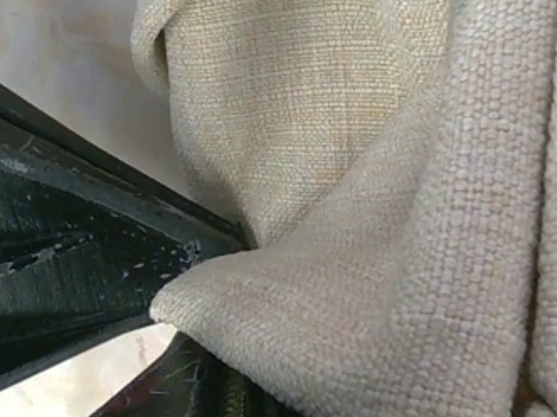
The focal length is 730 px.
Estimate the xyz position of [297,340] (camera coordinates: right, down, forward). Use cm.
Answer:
(0.2, 1.7, 9.6)

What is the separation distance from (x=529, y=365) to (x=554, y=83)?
0.04 metres

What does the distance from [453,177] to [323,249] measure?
0.03m

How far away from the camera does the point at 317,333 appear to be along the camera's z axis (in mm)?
96

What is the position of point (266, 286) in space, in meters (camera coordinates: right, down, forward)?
(-0.002, 0.012, 0.109)

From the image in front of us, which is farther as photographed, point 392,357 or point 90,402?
point 90,402

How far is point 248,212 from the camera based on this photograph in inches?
5.87

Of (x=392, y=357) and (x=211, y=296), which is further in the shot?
(x=211, y=296)

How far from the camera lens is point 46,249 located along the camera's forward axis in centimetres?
13.1

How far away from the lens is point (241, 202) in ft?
0.49

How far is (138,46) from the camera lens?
14.9 centimetres

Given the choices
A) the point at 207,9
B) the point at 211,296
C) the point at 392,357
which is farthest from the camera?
the point at 207,9

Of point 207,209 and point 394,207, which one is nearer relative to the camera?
point 394,207

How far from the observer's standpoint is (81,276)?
13.5 cm

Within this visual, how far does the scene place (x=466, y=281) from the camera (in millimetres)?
91

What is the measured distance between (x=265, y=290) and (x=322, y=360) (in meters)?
0.02

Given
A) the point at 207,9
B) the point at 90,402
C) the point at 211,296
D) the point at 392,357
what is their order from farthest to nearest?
the point at 90,402
the point at 207,9
the point at 211,296
the point at 392,357

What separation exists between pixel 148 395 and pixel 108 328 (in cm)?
5.3

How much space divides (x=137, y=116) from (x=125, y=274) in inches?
1.91

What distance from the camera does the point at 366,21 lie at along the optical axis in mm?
133

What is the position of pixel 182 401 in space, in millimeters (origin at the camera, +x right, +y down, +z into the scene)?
(-12, 24, 89)

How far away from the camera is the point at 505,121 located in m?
0.09

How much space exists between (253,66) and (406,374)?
73mm
